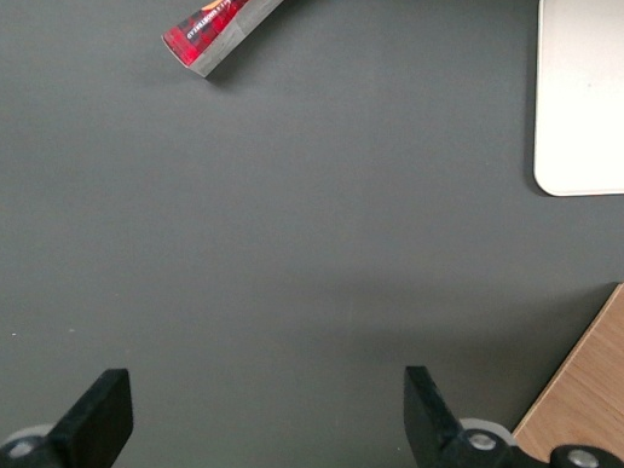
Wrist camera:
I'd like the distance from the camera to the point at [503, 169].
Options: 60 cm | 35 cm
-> 60 cm
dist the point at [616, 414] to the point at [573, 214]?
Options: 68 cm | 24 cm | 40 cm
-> 24 cm
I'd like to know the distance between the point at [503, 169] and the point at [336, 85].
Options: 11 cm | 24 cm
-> 24 cm
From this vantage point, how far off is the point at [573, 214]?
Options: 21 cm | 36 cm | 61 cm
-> 61 cm
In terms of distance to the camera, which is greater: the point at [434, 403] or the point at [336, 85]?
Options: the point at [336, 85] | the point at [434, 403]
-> the point at [336, 85]
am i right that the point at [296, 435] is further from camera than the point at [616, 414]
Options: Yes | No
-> Yes
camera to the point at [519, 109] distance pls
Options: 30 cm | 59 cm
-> 59 cm
